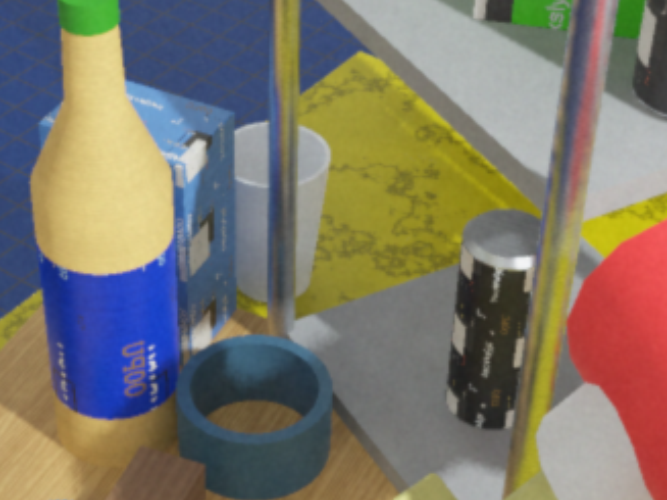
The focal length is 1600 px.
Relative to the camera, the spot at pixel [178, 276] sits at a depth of 97.6 centimeters.
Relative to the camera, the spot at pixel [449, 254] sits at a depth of 112.3 centimeters.
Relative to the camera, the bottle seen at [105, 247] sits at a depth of 84.9 centimeters.
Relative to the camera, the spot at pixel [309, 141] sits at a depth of 105.4 centimeters.
